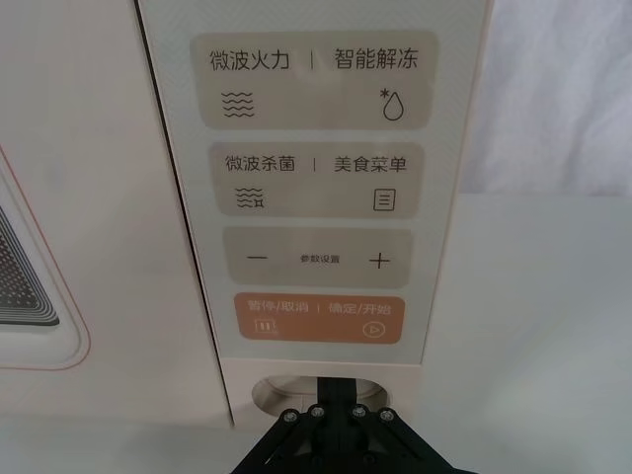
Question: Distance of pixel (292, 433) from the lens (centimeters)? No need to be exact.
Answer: Roughly 13 cm.

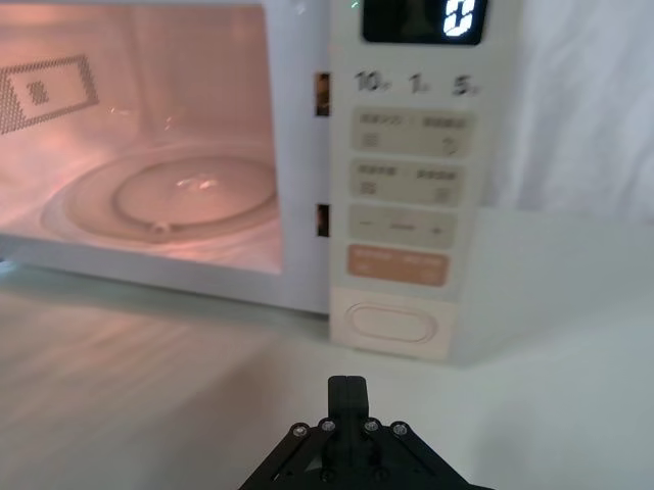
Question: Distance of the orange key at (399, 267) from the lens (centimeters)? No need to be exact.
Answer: Roughly 24 cm.

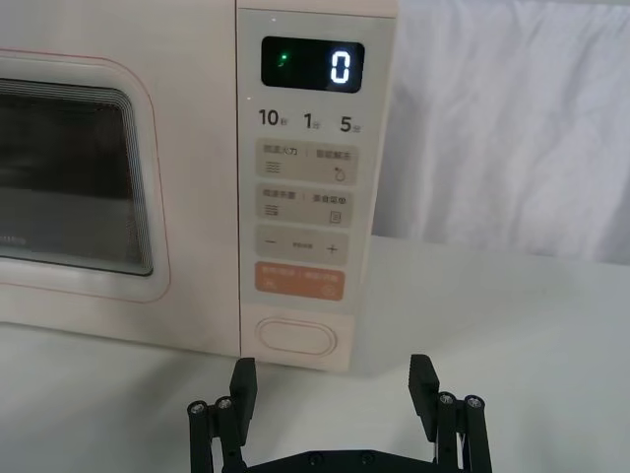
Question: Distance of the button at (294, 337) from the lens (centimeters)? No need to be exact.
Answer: Roughly 27 cm.

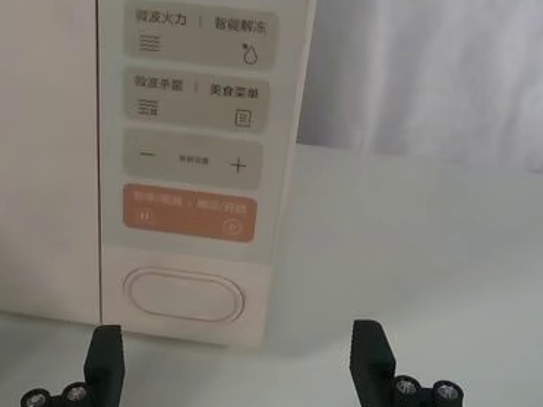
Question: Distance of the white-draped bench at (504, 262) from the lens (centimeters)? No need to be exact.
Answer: Roughly 42 cm.

